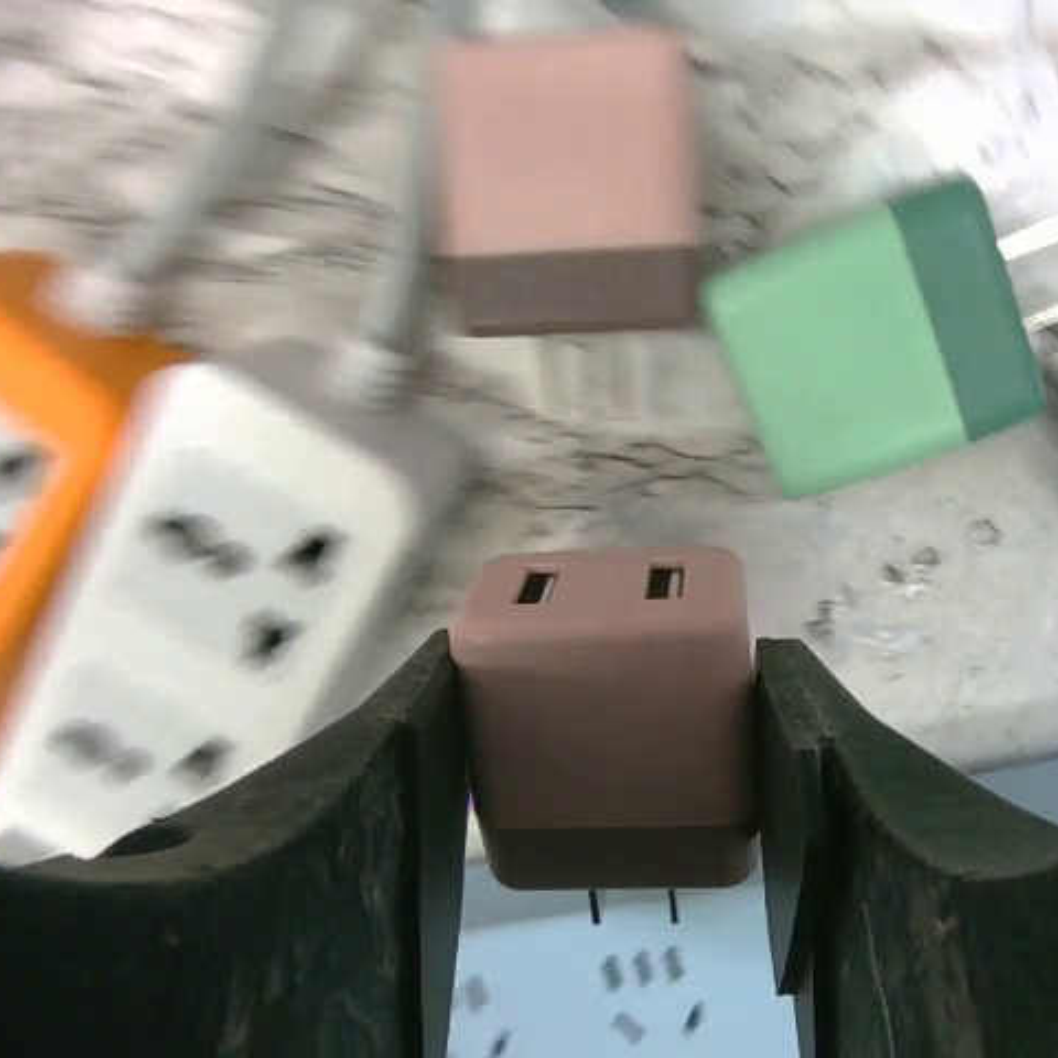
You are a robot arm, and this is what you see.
Prompt: Which way along the image's horizontal axis does the pink-brown plug @ (569, 179) need to go to meet the green plug @ (873, 331)? Choose left or right.
(a) left
(b) right
Response: b

Prompt: Would getting the brown plug @ (607, 706) to the blue power strip @ (596, 979) involve moving it closer to the camera or farther from the camera?
(a) farther
(b) closer
Response: a

Prompt: Going by the photo, to move the brown plug @ (607, 706) to where the green plug @ (873, 331) is, would you go right or left?
(a) left
(b) right
Response: b

Prompt: To get to the green plug @ (873, 331) in this view, which way must the blue power strip @ (596, 979) slide, left or right?
(a) left
(b) right
Response: b

Prompt: Is a gripper opening of 3 cm too small to fit around the green plug @ (873, 331)?
(a) Yes
(b) No
Response: a

